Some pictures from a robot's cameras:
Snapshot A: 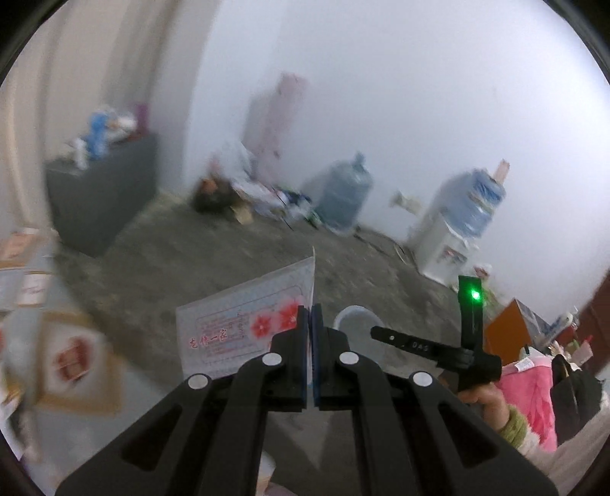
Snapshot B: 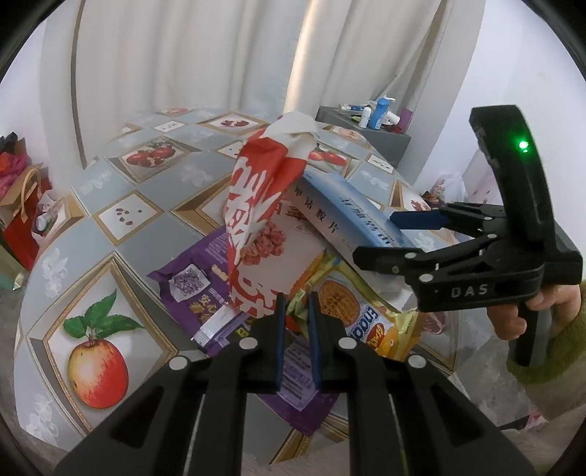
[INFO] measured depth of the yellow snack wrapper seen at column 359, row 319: 14 centimetres
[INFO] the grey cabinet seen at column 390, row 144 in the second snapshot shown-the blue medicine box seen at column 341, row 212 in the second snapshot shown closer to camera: The blue medicine box
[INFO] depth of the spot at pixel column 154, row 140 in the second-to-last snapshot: 83 centimetres
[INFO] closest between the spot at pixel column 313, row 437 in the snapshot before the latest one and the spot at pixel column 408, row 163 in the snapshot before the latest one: The spot at pixel column 313, row 437 in the snapshot before the latest one
